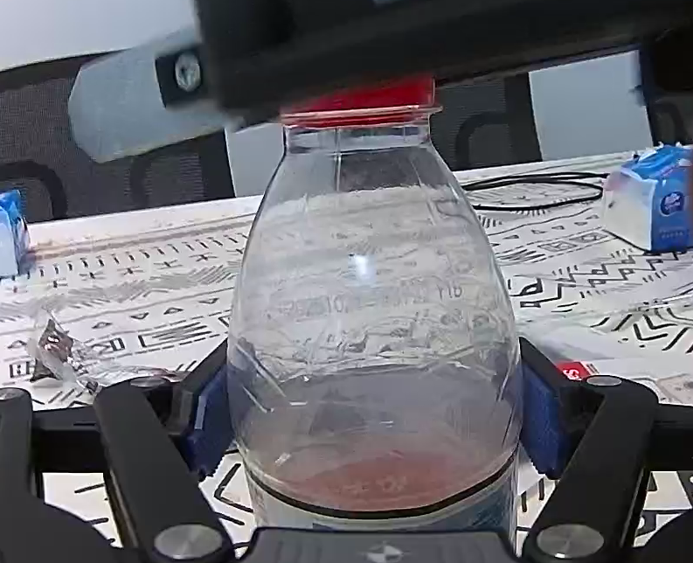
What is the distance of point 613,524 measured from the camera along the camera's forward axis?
2.58 inches

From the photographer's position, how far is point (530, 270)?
20.53 inches

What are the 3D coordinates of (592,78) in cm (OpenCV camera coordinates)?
(79.5, -64.4, 192.6)

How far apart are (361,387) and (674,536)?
0.206 feet

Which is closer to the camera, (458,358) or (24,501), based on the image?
(24,501)

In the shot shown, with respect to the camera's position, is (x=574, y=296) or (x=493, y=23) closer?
(x=493, y=23)

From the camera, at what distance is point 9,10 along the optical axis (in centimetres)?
126.2

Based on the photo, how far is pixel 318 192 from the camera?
11.9 centimetres

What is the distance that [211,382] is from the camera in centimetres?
12.1

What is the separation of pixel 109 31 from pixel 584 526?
5.082 ft

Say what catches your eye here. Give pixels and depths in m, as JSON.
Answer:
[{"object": "patterned table", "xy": [595, 273], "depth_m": 0.503}]

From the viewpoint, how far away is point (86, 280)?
0.553 m

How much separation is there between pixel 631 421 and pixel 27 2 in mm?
1562

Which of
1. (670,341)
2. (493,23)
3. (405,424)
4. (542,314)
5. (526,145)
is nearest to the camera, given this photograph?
(493,23)

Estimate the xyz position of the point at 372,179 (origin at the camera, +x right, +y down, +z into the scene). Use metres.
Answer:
(0.005, -0.019, 0.119)

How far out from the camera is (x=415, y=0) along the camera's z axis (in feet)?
0.192

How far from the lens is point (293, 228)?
0.392 ft

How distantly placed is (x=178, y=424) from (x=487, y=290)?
0.198 feet
